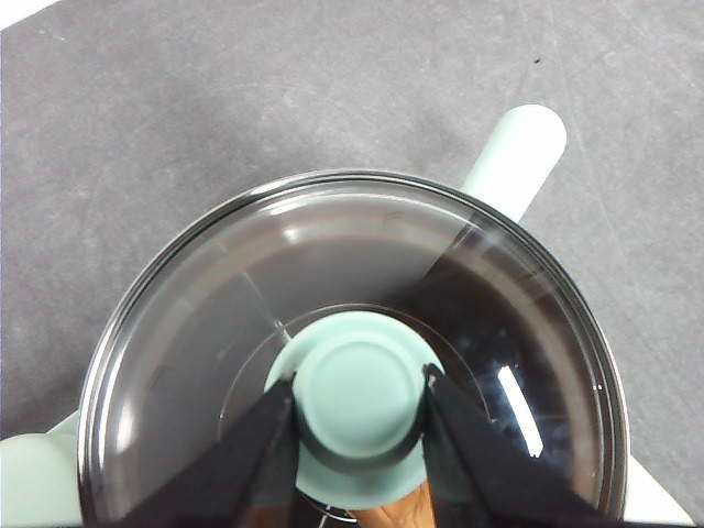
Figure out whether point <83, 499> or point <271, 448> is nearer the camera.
point <271, 448>
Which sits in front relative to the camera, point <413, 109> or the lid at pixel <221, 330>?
the lid at pixel <221, 330>
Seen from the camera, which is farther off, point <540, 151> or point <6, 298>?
point <6, 298>
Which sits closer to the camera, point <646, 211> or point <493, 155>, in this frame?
point <493, 155>
